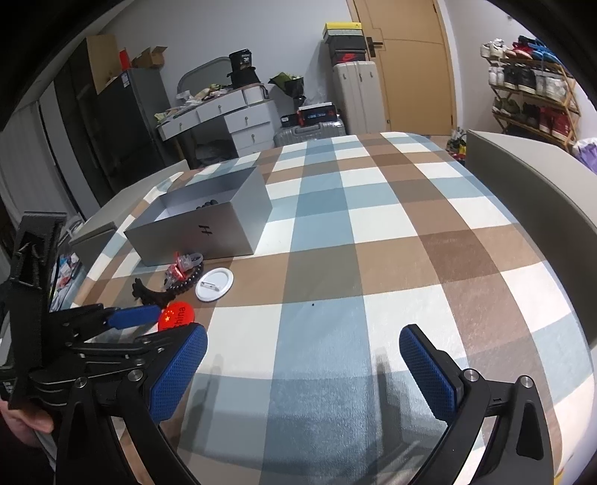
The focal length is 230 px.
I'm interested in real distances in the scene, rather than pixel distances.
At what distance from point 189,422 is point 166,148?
220.2 cm

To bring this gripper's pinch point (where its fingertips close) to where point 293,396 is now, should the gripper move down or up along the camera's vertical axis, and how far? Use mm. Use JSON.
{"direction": "down", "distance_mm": 48}

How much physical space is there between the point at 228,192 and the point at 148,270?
0.158 meters

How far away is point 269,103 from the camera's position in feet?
4.772

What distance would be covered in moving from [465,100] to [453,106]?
165 millimetres

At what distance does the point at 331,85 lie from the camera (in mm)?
1598

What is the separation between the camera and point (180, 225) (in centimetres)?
21.9

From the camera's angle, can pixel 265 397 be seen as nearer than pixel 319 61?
Yes

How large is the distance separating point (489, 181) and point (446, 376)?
39.2 centimetres

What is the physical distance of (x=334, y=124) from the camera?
4.104 ft

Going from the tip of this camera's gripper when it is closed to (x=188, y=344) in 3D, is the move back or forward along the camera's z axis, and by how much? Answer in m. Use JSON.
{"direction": "back", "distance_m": 0.043}

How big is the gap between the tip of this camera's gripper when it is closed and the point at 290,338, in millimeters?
35

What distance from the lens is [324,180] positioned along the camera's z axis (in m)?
0.336

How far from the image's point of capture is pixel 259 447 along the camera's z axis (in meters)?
0.099

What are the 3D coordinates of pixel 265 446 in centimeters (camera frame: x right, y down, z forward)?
(-2.3, 11.0, 10.0)

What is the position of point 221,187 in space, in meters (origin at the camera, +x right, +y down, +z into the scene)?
(-0.113, -0.097, 0.287)

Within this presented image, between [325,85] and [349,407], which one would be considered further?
[325,85]

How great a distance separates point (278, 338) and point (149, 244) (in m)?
0.210

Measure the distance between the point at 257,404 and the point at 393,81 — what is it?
92.18 inches

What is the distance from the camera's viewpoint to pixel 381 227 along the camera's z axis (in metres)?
0.225

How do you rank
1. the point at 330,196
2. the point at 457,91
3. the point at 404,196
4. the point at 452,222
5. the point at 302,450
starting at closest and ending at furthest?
the point at 302,450 < the point at 452,222 < the point at 404,196 < the point at 330,196 < the point at 457,91

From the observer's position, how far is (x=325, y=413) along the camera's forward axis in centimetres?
11.1

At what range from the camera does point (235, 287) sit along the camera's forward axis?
0.206 m

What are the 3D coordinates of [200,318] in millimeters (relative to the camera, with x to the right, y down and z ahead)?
(-93, 53, 186)

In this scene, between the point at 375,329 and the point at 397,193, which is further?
the point at 397,193

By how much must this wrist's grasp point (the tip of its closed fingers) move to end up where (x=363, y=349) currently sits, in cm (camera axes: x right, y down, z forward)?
(3.7, 2.2, 0.8)

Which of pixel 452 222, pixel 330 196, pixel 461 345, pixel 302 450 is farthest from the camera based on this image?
pixel 330 196
